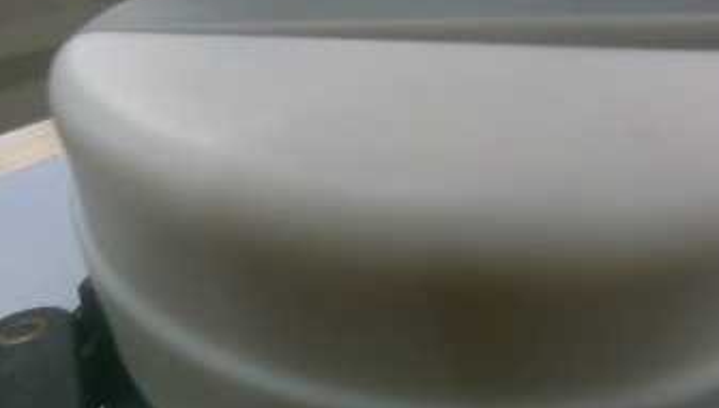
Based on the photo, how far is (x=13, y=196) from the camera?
0.218 m

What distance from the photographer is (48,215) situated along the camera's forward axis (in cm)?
20.6

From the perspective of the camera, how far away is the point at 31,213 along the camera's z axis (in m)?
0.208

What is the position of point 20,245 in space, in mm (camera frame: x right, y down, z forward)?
(-141, 17, 190)

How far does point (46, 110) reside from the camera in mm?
1233

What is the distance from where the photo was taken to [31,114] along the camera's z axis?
1.209m

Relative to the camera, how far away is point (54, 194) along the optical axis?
219mm

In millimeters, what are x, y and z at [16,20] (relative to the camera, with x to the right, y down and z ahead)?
(-841, -449, 1100)

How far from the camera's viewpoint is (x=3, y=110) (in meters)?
1.155

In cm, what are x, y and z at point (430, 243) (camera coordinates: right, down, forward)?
(0.7, 0.4, 4.9)

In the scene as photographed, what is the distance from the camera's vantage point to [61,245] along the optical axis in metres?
0.190

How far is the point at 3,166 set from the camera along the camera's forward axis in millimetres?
283
